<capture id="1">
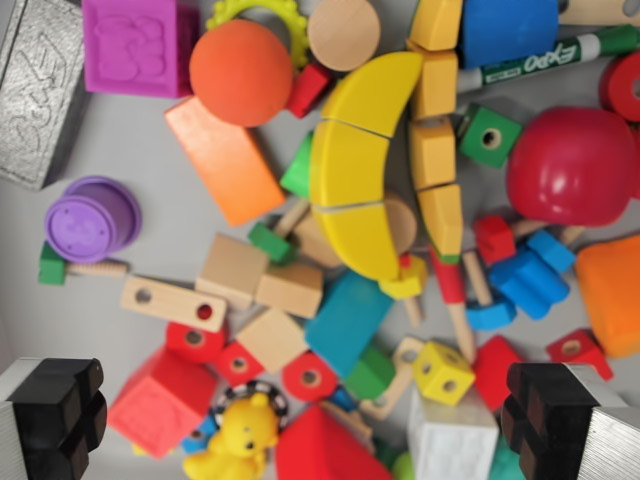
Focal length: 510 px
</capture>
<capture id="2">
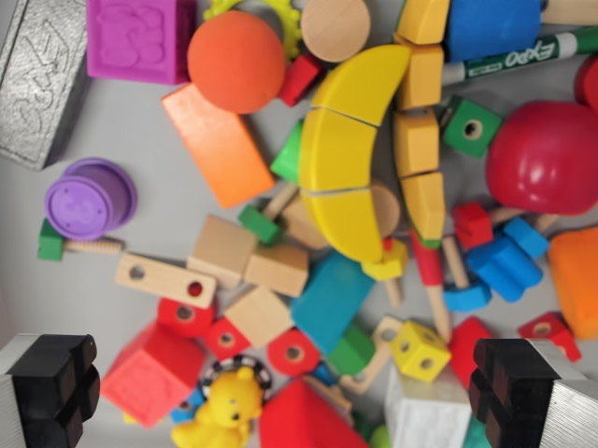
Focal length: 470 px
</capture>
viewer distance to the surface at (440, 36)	29.4 centimeters
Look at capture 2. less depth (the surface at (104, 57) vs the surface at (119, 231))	The surface at (104, 57)
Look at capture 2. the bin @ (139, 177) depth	37.3 centimeters
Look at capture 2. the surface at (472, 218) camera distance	34.9 centimeters
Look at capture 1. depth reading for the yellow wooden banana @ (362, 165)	30.3 centimeters
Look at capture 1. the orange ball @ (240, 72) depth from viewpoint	28.2 centimeters
